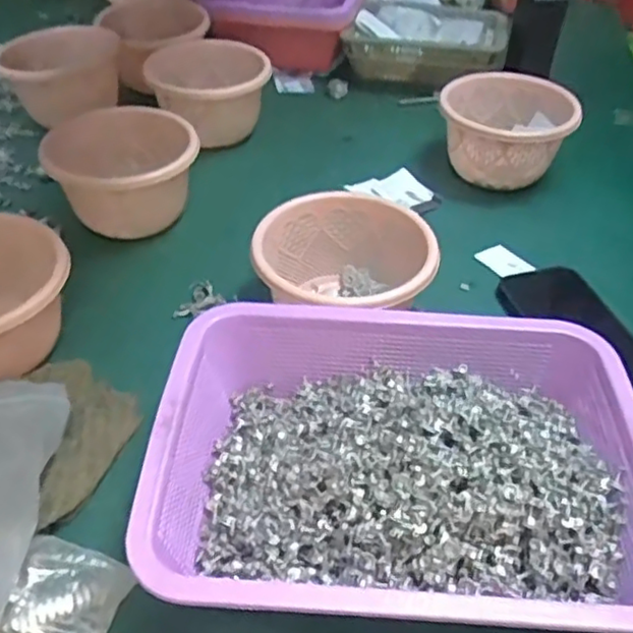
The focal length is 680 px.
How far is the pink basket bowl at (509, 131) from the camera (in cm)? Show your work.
Edge pixels: (441, 112), (582, 112)
True span ≈ 16.0 cm
Span in pixels = 582 - 441 = 141 px
Depth = focal length · true span / span in pixels = 680 · 16.0 / 141 = 77.2 cm
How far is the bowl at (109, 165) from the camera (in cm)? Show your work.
Edge pixels: (38, 149), (200, 149)
True span ≈ 16.3 cm
Span in pixels = 200 - 38 = 162 px
Depth = focal length · true span / span in pixels = 680 · 16.3 / 162 = 68.4 cm
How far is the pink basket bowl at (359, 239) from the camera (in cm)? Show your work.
Edge pixels: (250, 245), (440, 255)
True span ≈ 16.2 cm
Span in pixels = √((440 - 250)² + (255 - 245)²) = 190 px
Depth = focal length · true span / span in pixels = 680 · 16.2 / 190 = 58.0 cm
